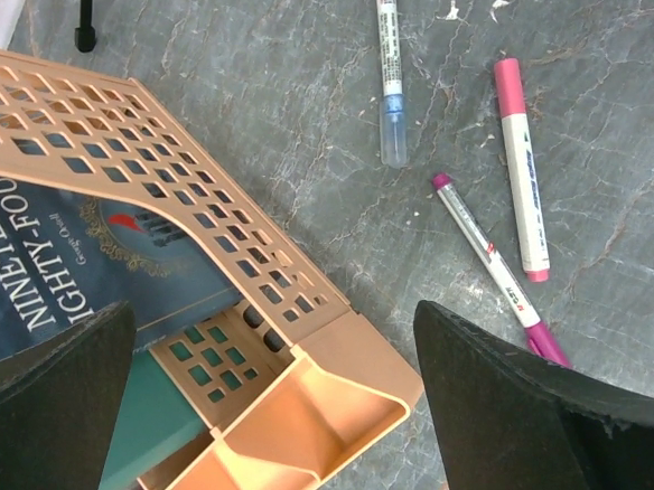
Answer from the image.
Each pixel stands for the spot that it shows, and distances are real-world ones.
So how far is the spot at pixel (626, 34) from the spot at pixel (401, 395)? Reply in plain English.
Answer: Close to 22.3cm.
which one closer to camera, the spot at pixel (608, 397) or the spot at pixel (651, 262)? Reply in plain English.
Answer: That's the spot at pixel (608, 397).
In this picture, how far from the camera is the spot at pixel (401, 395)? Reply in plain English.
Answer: The spot at pixel (401, 395) sits about 28.5cm away.
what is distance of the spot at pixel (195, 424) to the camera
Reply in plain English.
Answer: Close to 28.7cm.
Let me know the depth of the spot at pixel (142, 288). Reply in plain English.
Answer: Looks like 26.6cm.
